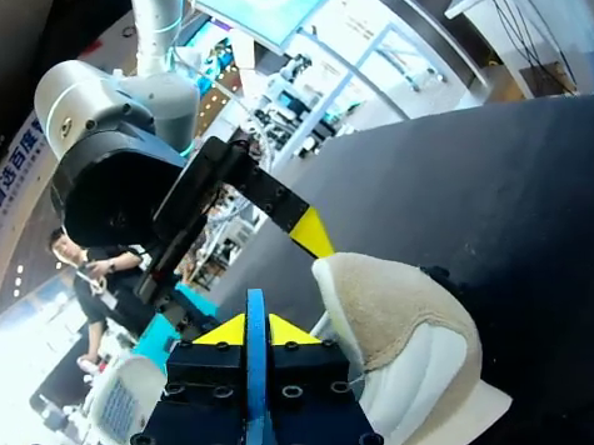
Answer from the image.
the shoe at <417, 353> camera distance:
3.1 inches
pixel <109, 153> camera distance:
4.0 inches
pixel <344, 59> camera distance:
50.5 inches
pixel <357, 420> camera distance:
2.2 inches
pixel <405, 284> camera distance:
3.5 inches
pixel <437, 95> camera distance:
78.8 inches
